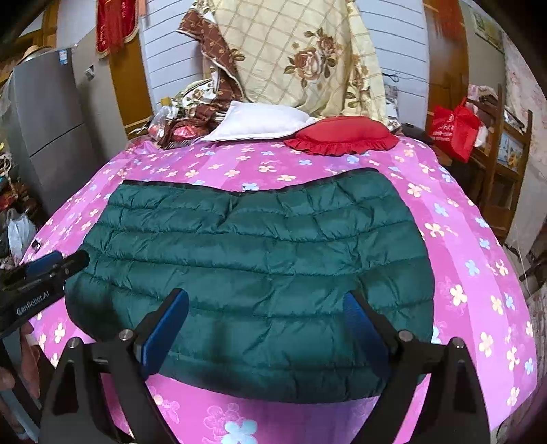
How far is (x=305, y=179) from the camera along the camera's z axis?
48.0 centimetres

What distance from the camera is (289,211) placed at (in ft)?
0.823

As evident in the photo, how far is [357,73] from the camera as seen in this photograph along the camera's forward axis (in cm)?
65.4

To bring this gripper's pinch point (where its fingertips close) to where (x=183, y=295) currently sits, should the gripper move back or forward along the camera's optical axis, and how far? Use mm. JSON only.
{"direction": "back", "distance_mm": 24}

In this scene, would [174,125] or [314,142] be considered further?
[174,125]

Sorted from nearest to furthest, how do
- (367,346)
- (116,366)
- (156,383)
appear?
1. (116,366)
2. (367,346)
3. (156,383)

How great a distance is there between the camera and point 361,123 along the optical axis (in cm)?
61.6

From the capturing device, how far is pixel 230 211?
25.5 cm

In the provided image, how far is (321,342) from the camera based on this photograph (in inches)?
5.53

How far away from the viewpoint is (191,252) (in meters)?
0.194

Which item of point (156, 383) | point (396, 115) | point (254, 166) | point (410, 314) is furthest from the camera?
point (396, 115)

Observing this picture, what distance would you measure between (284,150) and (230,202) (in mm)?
439

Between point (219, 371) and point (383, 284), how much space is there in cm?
15.5

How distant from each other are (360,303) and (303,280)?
85mm

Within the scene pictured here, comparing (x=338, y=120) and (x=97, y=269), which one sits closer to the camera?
(x=97, y=269)

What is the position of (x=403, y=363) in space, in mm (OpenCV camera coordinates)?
(49, 46, 51)

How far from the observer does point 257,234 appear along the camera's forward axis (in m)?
0.217

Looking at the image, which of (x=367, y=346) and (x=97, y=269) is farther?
(x=97, y=269)

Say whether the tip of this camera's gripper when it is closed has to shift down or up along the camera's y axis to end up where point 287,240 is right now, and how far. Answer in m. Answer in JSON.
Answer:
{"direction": "up", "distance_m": 0.029}

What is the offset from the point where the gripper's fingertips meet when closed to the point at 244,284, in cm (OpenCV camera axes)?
(-1.7, 0.6, 4.4)

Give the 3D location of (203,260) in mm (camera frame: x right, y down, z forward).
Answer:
(-56, 25, 188)

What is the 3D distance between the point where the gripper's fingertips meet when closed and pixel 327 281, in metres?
0.072

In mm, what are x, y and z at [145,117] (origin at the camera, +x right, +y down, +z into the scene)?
(-832, -813, 1134)

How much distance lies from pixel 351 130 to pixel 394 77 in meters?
0.670

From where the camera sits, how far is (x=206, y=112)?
0.865 metres

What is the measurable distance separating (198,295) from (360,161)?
55.5 cm

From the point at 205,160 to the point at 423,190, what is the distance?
0.645m
